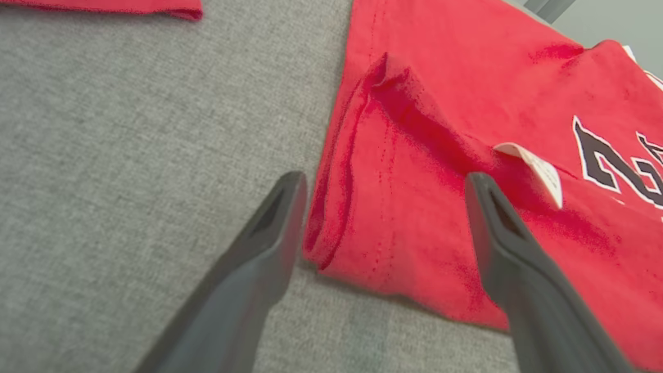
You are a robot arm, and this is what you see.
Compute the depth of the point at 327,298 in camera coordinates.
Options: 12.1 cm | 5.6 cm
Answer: 12.1 cm
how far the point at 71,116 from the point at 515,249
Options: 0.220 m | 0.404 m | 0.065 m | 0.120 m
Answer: 0.120 m
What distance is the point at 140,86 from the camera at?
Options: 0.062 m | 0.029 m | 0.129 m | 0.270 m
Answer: 0.129 m
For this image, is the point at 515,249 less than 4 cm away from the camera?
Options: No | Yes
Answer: No
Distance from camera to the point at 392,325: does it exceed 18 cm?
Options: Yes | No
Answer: No
